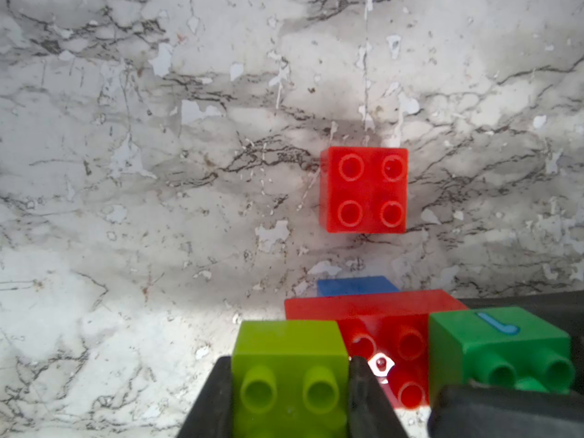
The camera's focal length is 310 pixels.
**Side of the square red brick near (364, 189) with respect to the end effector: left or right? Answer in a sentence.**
Measured against the claw, the square red brick near (364, 189) lies right.

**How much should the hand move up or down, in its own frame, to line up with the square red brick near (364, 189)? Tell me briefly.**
It's 37 mm up.

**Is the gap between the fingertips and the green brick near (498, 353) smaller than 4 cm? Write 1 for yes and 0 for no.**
0

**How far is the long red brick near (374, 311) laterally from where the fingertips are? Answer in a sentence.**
The side-to-side move that centers the gripper on the long red brick near (374, 311) is 30 mm right.

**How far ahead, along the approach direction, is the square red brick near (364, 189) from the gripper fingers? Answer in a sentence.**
Only counting the approach direction, the square red brick near (364, 189) is forward of the fingertip plane by 42 mm.

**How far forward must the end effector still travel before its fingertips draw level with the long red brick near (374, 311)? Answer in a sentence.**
Projected onto the approach axis, the distance from the fingertips to the long red brick near (374, 311) comes to 14 mm.

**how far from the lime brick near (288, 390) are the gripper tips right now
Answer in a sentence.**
The lime brick near (288, 390) is located 18 mm from the end effector's fingertips.

